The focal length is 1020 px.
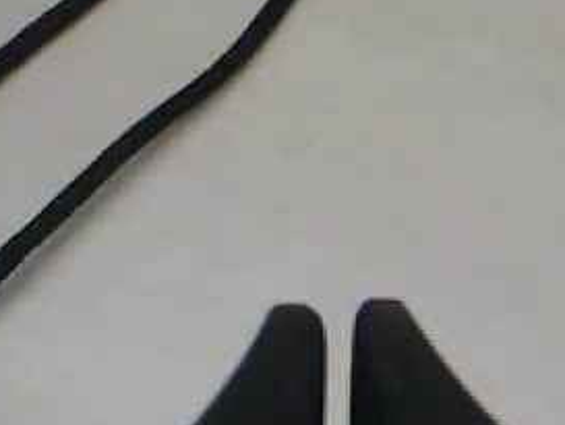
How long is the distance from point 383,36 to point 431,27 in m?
0.014

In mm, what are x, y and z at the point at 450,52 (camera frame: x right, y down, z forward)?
(49, -46, 294)

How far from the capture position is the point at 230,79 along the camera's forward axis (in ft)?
0.971

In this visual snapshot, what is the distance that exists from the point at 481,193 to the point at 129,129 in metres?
0.099

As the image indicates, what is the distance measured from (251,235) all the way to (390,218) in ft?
0.123

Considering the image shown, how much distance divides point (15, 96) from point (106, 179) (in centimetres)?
4.2

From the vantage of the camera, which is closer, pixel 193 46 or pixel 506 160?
pixel 506 160

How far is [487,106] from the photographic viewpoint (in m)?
0.285

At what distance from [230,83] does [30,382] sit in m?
0.099

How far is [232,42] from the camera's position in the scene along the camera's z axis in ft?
0.988

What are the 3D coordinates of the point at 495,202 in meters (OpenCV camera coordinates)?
(0.057, -0.003, 0.272)

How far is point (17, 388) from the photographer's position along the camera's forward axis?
26.1 centimetres

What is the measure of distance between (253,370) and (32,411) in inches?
6.85

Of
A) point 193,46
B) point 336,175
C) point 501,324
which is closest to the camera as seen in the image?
point 501,324

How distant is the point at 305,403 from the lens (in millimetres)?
92

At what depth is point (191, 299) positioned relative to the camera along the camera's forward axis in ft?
0.878

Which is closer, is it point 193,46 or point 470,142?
point 470,142

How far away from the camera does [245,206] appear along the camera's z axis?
27.8cm

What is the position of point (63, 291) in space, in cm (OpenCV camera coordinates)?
(-5.7, 2.0, 27.1)

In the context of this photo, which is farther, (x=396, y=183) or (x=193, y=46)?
(x=193, y=46)

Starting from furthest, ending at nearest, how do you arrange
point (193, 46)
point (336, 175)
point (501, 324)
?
point (193, 46)
point (336, 175)
point (501, 324)

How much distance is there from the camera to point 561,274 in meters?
0.262

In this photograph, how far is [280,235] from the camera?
273 millimetres
